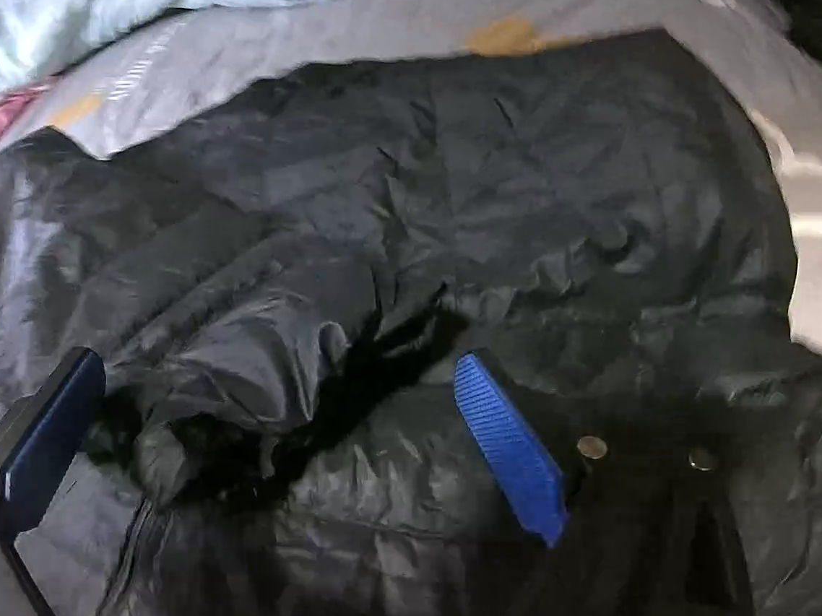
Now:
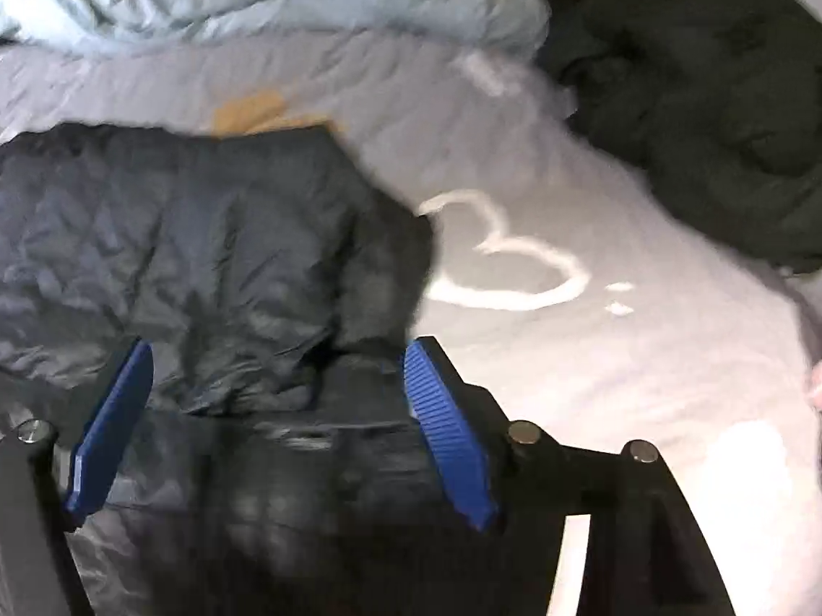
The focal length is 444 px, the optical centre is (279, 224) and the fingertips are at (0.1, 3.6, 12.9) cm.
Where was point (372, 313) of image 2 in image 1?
[771, 241]
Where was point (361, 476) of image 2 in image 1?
[807, 427]
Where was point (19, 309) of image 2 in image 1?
[300, 272]
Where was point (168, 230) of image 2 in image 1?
[503, 158]
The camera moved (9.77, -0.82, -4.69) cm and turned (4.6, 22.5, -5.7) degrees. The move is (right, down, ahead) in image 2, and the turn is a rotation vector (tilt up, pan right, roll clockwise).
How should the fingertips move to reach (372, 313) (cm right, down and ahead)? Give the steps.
Match in image 1: (771, 241)
Lens distortion: too large to triangulate
Depth by eye ≈ 20.0 cm
Right of the camera = (x − centre x) × depth / focal length = (372 − 279) × 20.0 / 444 = 4.2 cm
Down from the camera = (y − centre y) × depth / focal length = (313 − 224) × 20.0 / 444 = 4.0 cm
Offset = (right, down, depth) − fingertips = (4.2, 4.0, 20.0) − (0.1, 3.6, 12.9) = (4.1, 0.4, 7.1) cm
Is that point where the fingertips would close? no
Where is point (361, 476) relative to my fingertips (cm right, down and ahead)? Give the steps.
Match in image 1: (807, 427)
Lens distortion: too large to triangulate
Depth by eye ≈ 13.9 cm
Right of the camera ≈ 3.0 cm
Down from the camera ≈ 9.0 cm
Offset = (right, down, depth) − fingertips = (3.0, 9.0, 13.9) − (0.1, 3.6, 12.9) = (2.9, 5.4, 1.0) cm
Is that point where the fingertips would close? no
